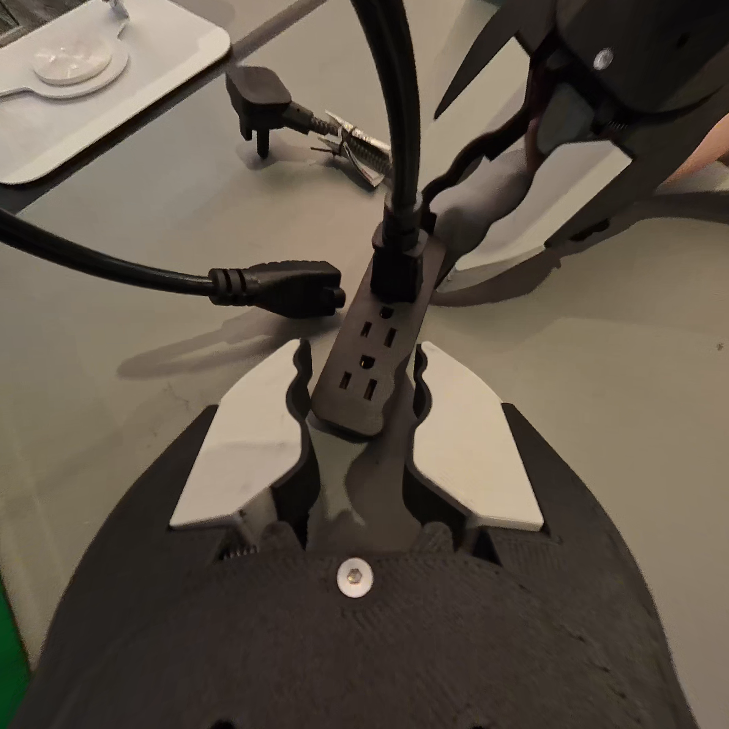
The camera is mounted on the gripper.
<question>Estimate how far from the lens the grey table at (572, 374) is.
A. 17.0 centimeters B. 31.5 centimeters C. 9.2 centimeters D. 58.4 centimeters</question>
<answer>A.</answer>
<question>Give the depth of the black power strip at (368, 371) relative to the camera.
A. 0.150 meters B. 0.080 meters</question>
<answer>A.</answer>
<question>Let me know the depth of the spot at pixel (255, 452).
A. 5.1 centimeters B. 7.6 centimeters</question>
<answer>B.</answer>
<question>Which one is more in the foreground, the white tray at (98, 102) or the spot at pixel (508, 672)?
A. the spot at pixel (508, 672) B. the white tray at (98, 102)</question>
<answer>A.</answer>
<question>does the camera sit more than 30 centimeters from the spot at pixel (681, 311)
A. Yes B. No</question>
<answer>B.</answer>
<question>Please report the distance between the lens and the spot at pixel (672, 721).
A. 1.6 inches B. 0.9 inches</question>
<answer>A.</answer>
